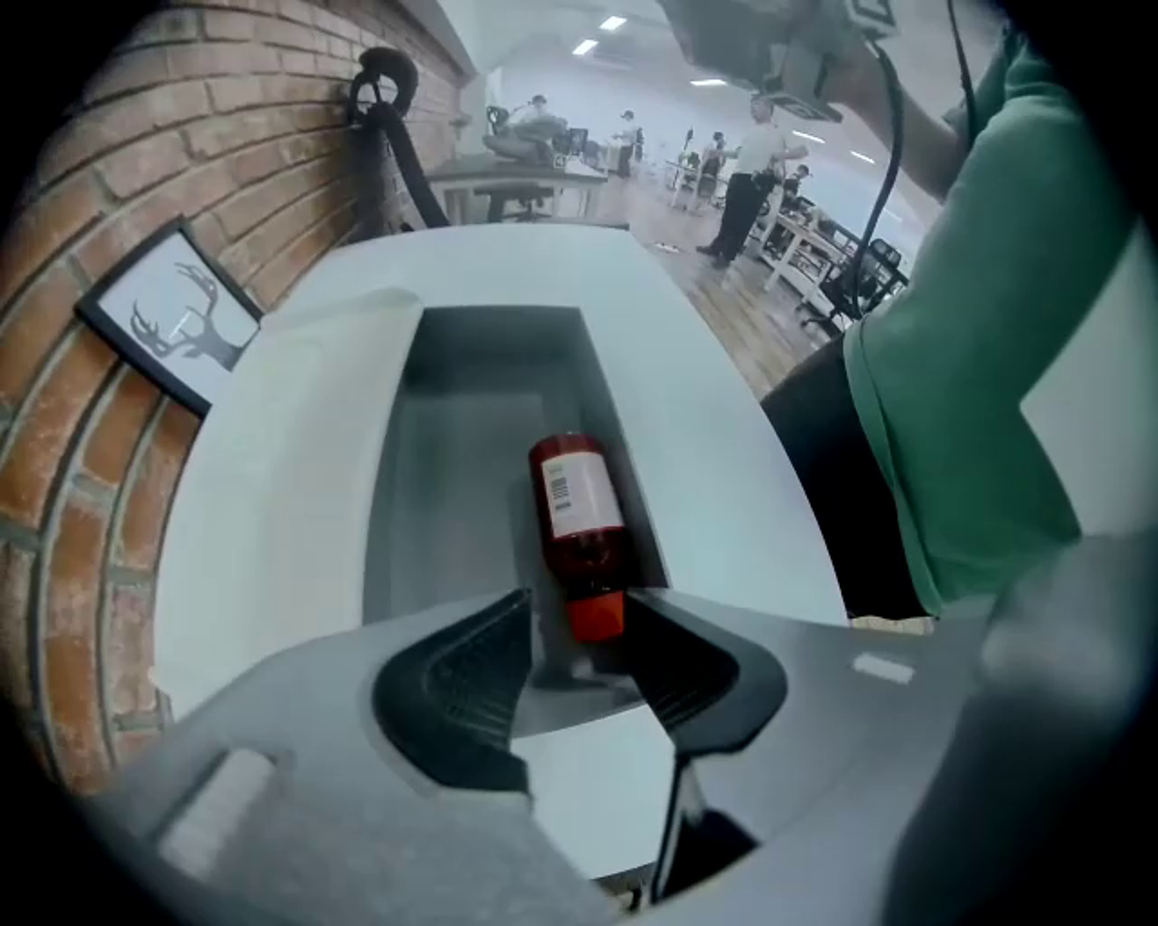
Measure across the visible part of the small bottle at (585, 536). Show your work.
Actual size ≈ 4.2 cm
Edges: (542, 549), (622, 525)
Size in pixels = √((622 - 542)² + (549 - 525)²) = 84 px
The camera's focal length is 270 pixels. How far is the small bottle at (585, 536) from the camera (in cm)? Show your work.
Distance = focal length · actual size / size in pixels = 270 · 4.2 / 84 = 13.5 cm
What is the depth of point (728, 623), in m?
0.071
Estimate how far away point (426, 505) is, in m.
0.158
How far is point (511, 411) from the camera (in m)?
0.202
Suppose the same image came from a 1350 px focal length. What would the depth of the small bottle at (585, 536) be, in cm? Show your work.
Distance = focal length · actual size / size in pixels = 1350 · 4.2 / 84 = 67.5 cm
